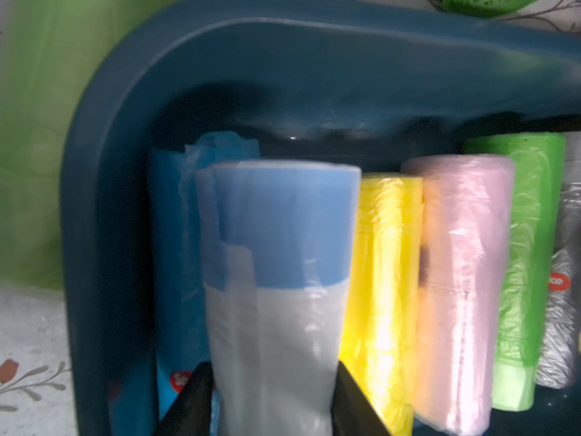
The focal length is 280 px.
Operator: From the camera's view, which side of the pink roll at column 467, row 183, left or right, is farther from the gripper? Answer in JSON.
Robot: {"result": "right"}
Operator: Suppose the photo fades out column by column, beginning on the right. Is the pink roll at column 467, row 183 gone before the middle of the picture? Answer in JSON.
Robot: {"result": "yes"}
